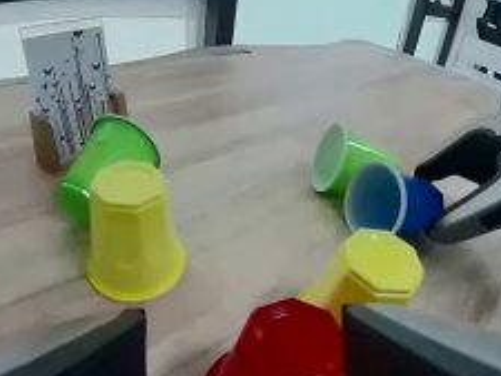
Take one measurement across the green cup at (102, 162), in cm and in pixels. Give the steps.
Actual size ≈ 9.0 cm
Endpoints: (58, 200), (142, 130)
Size in the image = √((142 − 58)² + (200 − 130)²) = 109 px
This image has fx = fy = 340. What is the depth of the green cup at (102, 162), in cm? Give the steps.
Depth = focal length × actual size ÷ size in the image = 340 × 9.0 ÷ 109 = 28.1 cm
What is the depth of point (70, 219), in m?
0.27
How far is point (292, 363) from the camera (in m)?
0.12
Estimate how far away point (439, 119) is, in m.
0.58
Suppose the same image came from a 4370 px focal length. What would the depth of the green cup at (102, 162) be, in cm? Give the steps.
Depth = focal length × actual size ÷ size in the image = 4370 × 9.0 ÷ 109 = 360.8 cm
